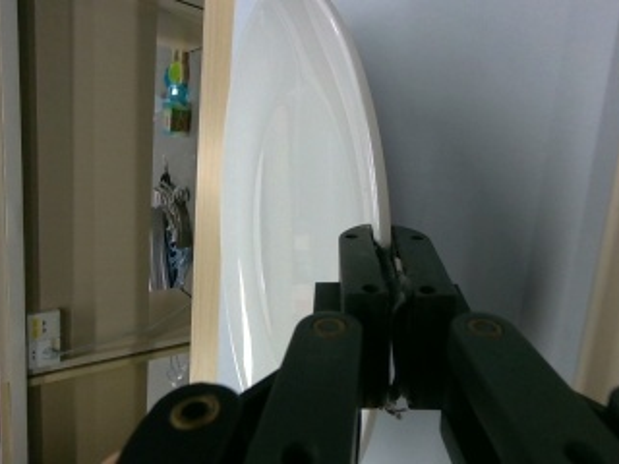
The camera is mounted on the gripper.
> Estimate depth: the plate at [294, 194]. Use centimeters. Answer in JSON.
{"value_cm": 20}
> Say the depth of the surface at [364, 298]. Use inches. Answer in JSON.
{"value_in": 3}
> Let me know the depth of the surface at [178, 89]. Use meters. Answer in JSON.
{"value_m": 2.11}
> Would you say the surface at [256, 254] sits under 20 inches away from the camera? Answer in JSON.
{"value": true}
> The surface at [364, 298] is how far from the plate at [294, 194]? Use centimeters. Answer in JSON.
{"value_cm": 13}
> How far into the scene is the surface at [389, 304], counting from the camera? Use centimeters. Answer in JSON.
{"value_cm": 8}
